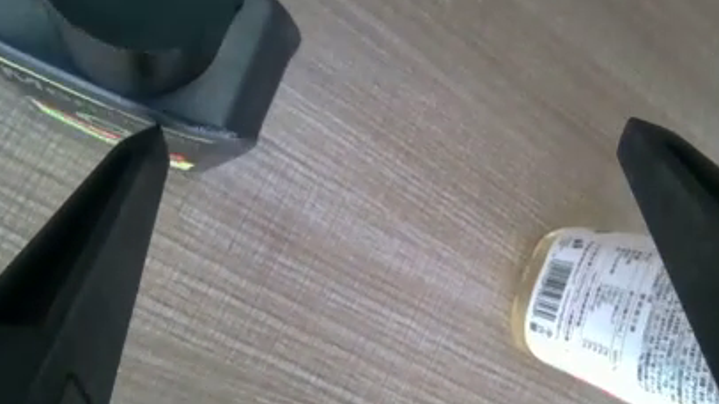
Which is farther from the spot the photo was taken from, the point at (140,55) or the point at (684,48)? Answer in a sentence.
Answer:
Measured from the camera, the farther of the point at (140,55) and the point at (684,48) is the point at (684,48).
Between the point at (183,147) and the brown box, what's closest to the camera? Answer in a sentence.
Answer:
The camera can't see the brown box from here.
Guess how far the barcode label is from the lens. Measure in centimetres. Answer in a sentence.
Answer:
The camera sees the barcode label at a depth of 20.6 centimetres.
